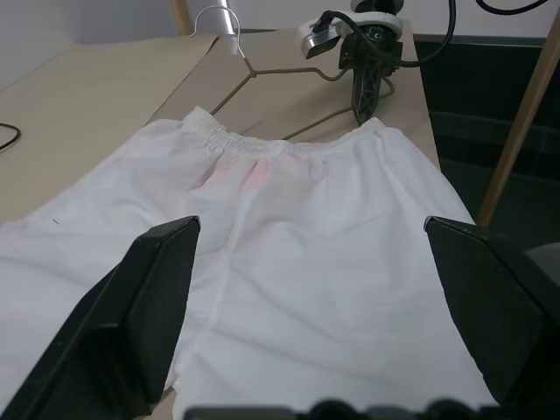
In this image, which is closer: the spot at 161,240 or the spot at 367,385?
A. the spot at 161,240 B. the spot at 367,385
A
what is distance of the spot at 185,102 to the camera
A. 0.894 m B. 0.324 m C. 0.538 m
C
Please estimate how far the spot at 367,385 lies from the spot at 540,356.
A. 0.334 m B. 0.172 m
B
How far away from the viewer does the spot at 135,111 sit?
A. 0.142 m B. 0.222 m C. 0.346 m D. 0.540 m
D
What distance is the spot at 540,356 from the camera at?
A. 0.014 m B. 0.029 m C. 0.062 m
C
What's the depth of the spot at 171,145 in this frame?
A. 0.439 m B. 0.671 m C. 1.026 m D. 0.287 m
A
